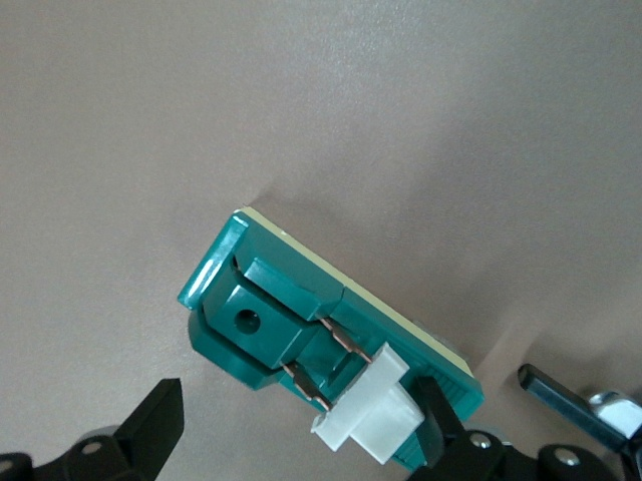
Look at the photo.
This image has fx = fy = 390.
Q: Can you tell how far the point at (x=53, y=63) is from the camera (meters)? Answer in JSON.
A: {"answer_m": 0.165}
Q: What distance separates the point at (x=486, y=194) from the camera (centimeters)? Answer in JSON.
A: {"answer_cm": 16.1}
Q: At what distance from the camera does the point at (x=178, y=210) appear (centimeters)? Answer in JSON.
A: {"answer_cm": 17.1}
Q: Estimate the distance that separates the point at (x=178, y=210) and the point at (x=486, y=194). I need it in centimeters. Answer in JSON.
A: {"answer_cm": 13.2}
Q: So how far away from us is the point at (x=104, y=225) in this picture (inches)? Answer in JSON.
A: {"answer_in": 6.9}
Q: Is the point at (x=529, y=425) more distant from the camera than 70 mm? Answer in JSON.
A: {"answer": true}
